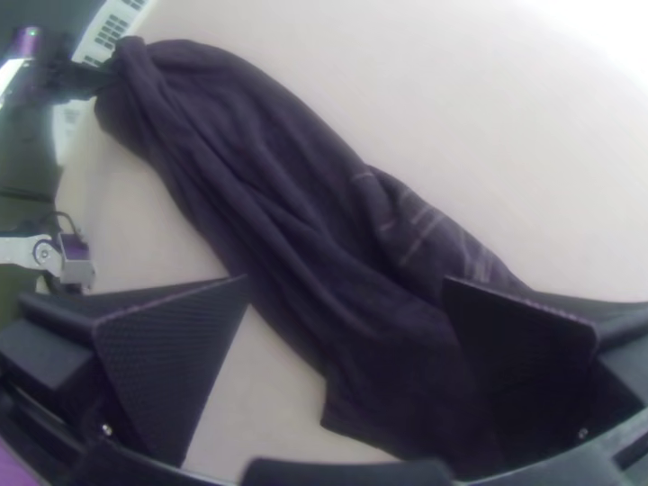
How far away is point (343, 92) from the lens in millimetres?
240

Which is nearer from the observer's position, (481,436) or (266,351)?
(481,436)

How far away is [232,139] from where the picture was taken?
26.8 centimetres

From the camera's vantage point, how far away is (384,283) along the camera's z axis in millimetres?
223

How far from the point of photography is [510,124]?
0.617 ft

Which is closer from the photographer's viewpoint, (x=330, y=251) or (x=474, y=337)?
(x=474, y=337)

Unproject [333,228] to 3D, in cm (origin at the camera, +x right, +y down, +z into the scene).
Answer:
(0.7, -1.1, 23.8)

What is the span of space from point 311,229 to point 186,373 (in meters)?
0.175

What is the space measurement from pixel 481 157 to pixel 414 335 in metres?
0.139

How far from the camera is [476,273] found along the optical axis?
19.2cm

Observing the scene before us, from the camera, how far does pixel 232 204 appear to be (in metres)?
0.266

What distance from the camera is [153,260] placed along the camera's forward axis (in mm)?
340

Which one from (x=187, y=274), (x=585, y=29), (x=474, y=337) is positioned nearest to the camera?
(x=474, y=337)

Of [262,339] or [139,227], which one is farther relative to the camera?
[139,227]

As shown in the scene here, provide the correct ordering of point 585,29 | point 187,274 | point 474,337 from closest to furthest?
point 474,337 < point 585,29 < point 187,274

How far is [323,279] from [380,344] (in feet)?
0.219

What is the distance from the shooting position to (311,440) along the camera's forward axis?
0.261m

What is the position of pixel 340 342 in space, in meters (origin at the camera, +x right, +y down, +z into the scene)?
(0.012, 0.080, 0.239)

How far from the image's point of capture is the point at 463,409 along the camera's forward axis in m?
0.201

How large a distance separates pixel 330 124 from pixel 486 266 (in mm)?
167

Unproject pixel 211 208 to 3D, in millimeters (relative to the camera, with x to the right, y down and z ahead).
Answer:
(-109, -31, 284)

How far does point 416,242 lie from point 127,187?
15.12 inches

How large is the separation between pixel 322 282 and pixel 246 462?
0.264 meters
